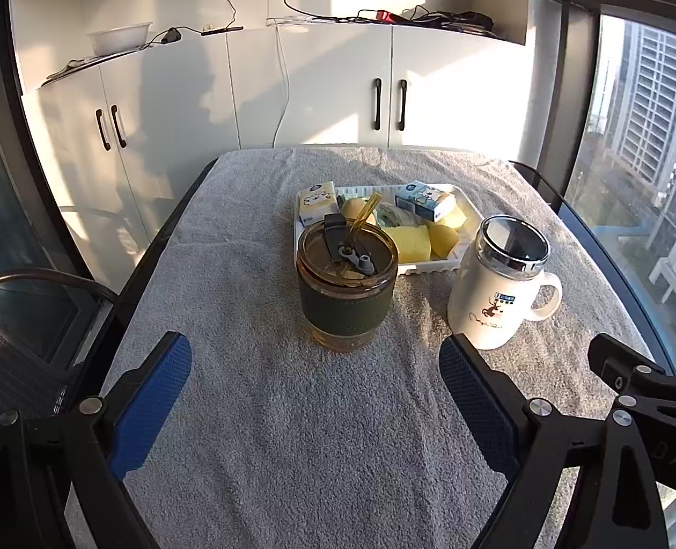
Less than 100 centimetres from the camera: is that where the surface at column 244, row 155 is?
Yep.
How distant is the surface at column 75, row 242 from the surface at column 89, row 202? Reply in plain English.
Around 26 centimetres.
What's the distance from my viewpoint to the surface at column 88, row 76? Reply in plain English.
The depth is 59 centimetres.
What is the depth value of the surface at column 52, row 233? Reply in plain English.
Roughly 90 centimetres.
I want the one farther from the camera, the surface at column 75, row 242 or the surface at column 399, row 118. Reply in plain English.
The surface at column 75, row 242 is the farther one.
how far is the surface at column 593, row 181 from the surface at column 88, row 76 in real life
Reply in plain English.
Close to 151 centimetres.
